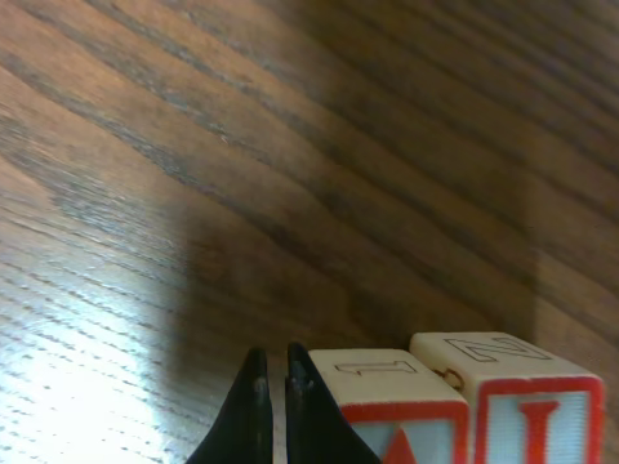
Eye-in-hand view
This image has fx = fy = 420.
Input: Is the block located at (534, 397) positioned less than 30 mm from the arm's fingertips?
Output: nope
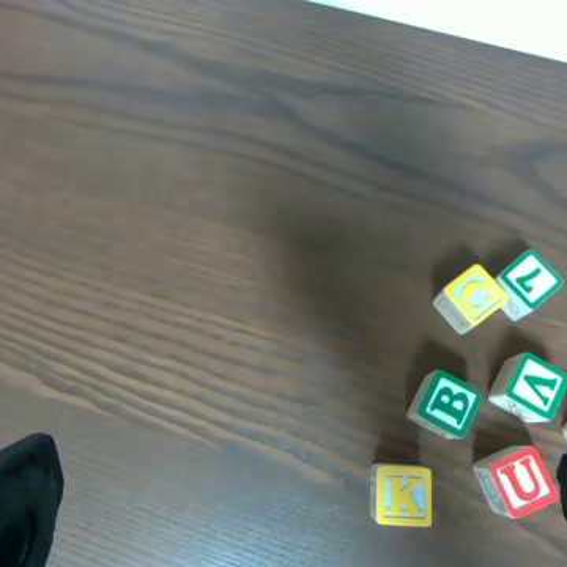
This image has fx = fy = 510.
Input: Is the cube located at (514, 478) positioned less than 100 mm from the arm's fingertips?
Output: nope
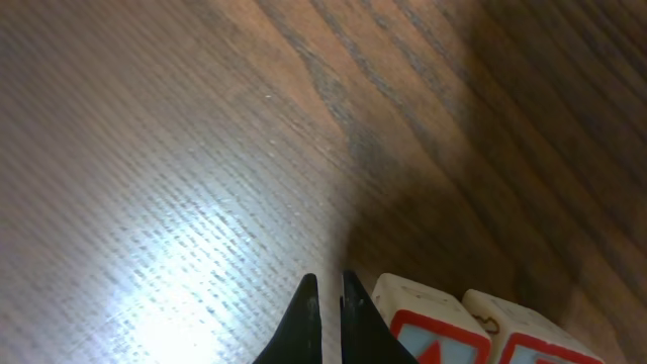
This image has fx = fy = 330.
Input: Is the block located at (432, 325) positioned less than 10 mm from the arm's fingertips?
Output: nope
